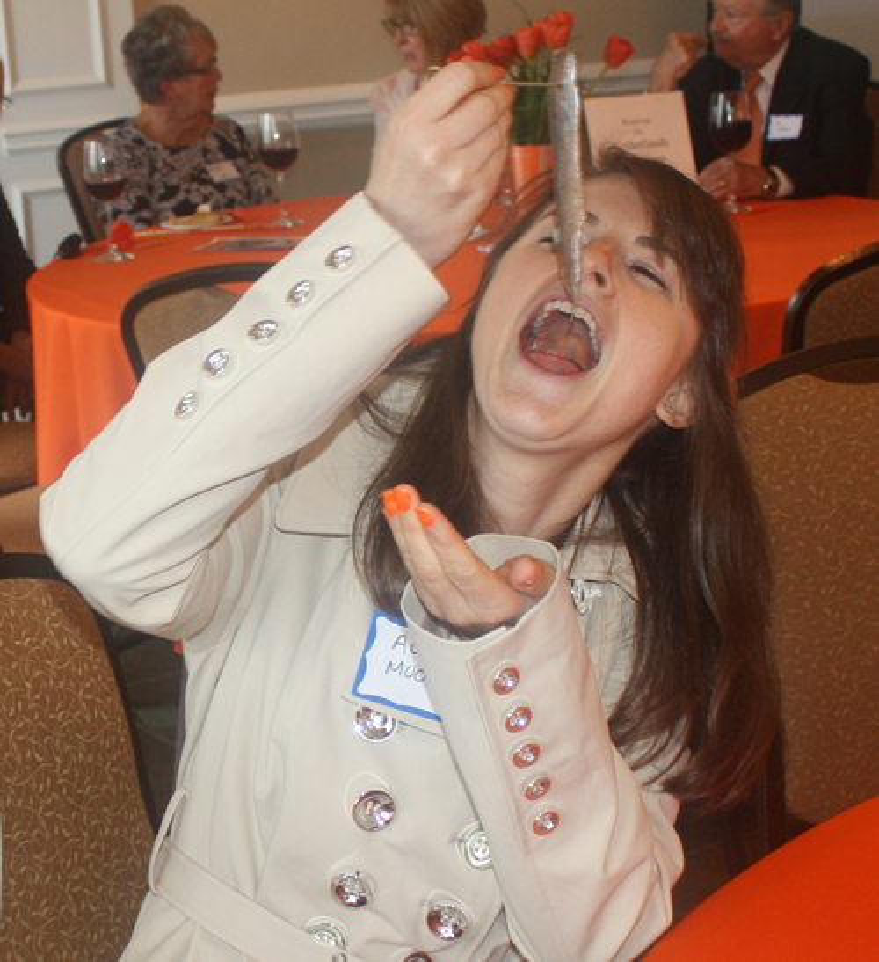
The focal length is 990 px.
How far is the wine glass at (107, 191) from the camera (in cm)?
280.1
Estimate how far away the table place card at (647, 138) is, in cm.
259.0
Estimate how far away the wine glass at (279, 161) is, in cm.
305.1
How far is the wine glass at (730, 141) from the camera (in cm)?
285.0
